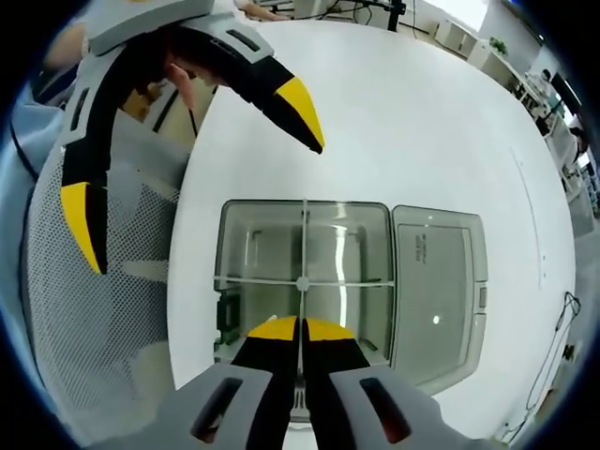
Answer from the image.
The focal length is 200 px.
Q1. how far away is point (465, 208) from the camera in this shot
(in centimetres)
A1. 17.2

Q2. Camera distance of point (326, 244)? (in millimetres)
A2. 166

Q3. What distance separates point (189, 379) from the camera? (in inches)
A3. 5.3

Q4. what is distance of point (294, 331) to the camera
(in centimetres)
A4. 9.0

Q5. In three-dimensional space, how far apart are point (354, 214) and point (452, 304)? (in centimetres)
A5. 12.4

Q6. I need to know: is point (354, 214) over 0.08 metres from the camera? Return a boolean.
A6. True

